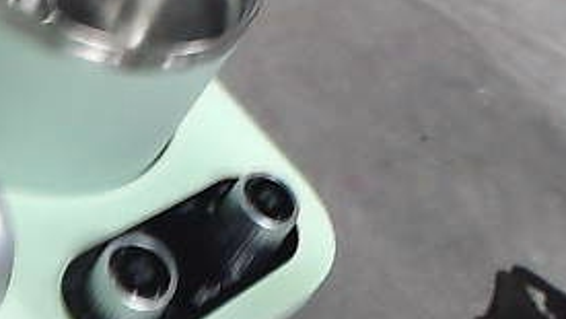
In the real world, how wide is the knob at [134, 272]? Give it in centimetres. 3.9cm
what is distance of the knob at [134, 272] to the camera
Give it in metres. 0.373m
